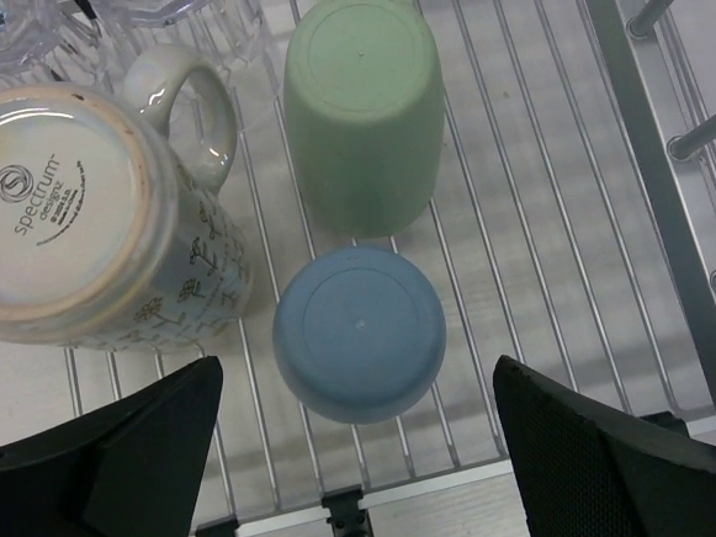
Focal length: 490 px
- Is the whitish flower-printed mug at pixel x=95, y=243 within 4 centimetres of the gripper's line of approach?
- No
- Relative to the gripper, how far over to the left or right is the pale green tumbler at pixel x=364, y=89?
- 0.3 centimetres to the right, more or less.
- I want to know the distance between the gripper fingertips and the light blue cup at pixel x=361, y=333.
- Roughly 1.0 centimetres.
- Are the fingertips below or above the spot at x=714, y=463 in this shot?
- In the shot, the fingertips are above the spot at x=714, y=463.
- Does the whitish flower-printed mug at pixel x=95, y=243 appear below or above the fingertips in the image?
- The whitish flower-printed mug at pixel x=95, y=243 appears above the fingertips in the image.
